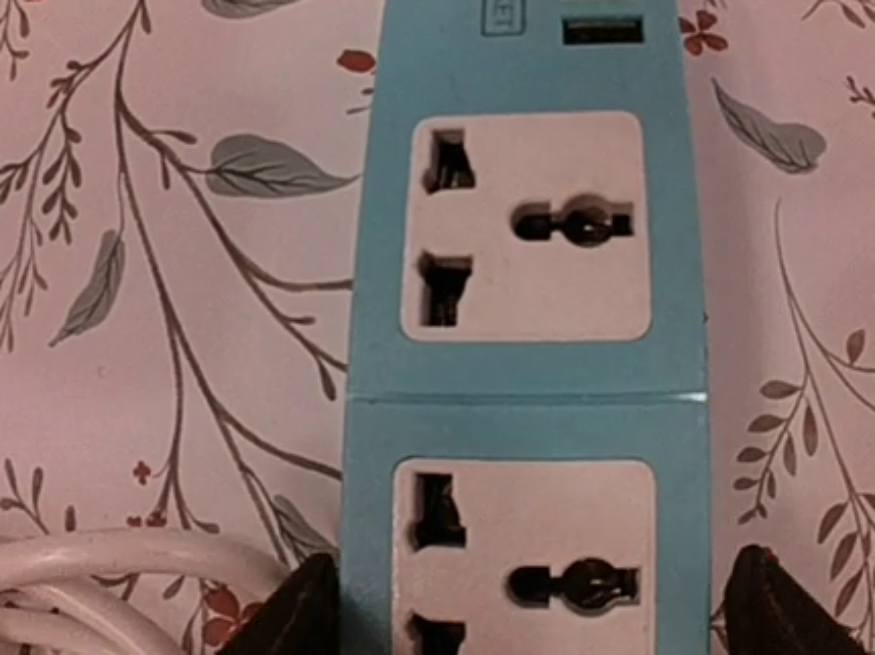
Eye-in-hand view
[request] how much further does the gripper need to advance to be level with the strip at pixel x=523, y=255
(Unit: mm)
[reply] 22
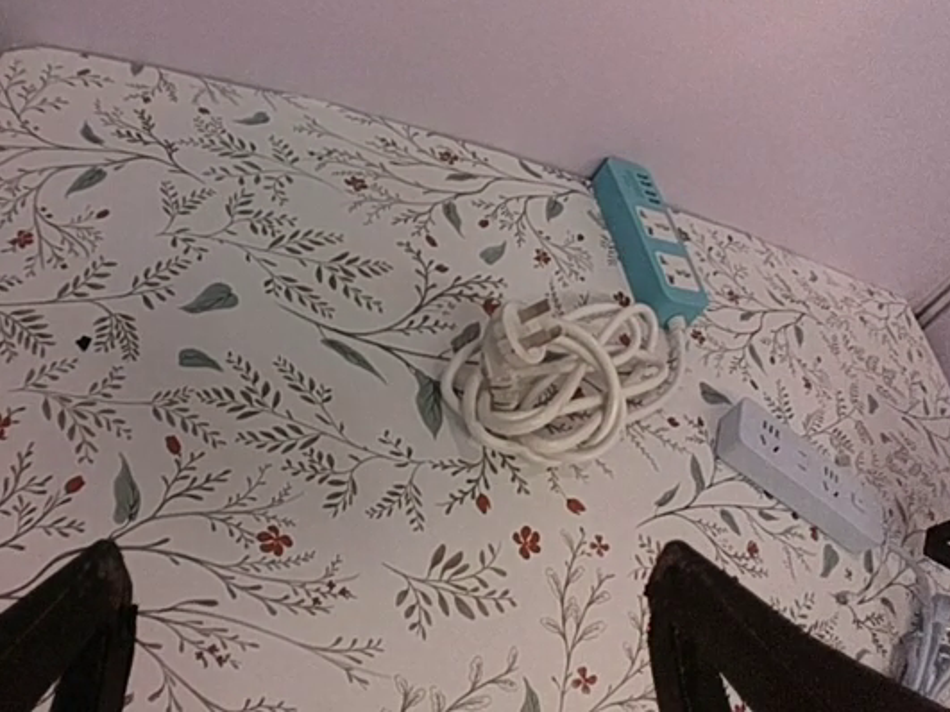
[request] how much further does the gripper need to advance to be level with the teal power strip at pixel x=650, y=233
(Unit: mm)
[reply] 359
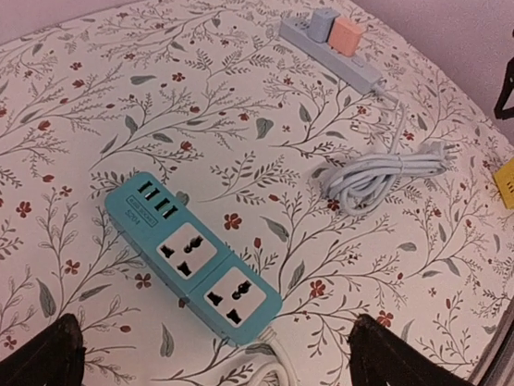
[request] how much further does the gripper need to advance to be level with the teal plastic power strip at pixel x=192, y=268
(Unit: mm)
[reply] 110
